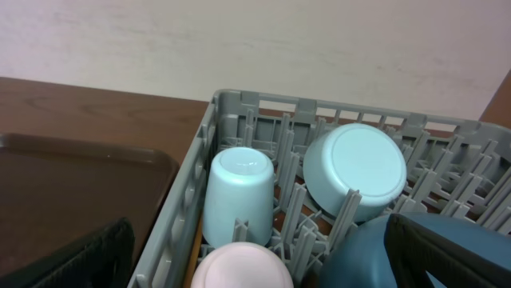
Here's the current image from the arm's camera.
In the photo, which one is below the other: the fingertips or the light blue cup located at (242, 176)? The fingertips appear below the light blue cup located at (242, 176) in the photo.
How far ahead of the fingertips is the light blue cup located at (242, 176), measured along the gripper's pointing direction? Estimated 116 mm.
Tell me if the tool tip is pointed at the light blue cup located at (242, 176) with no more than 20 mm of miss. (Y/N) N.
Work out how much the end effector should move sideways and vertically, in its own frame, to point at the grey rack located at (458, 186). The gripper should go 306 mm right and 148 mm down.
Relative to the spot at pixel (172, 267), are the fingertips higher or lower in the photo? In the photo, the fingertips appear higher than the spot at pixel (172, 267).
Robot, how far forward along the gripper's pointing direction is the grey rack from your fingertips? About 252 mm.
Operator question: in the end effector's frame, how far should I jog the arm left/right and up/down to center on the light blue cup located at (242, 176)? Move 10 mm left and 46 mm down.
